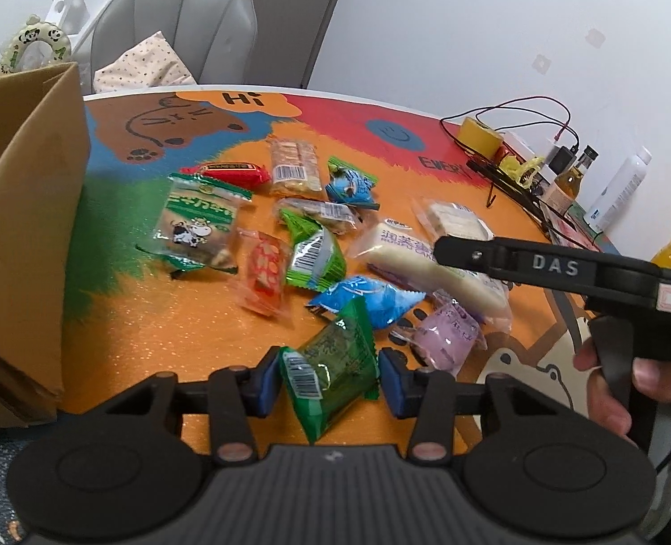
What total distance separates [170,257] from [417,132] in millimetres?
439

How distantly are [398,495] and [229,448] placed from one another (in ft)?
0.12

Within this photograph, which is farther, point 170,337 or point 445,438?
point 170,337

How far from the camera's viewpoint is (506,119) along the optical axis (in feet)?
2.62

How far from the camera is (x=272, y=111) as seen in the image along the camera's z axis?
1.214 ft

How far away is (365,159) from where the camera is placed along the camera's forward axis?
1.152ft

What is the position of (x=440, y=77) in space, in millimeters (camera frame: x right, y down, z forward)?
(370, -687, 981)

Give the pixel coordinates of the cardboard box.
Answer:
(23, 226)

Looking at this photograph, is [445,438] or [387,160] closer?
[445,438]

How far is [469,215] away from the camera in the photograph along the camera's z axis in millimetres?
298

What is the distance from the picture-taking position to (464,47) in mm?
861

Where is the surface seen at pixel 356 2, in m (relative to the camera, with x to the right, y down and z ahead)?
(0.108, -1.371, 1.268)

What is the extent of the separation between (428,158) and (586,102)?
60.5 centimetres

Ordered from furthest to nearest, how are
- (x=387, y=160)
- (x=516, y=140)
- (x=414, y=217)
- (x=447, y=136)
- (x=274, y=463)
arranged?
(x=516, y=140), (x=447, y=136), (x=387, y=160), (x=414, y=217), (x=274, y=463)

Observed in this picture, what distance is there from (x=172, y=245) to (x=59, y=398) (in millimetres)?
106

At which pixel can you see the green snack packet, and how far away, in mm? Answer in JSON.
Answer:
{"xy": [330, 369], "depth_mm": 136}

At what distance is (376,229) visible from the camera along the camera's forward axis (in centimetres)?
23.0

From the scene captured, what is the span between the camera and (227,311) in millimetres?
178

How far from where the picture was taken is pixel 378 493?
48 mm
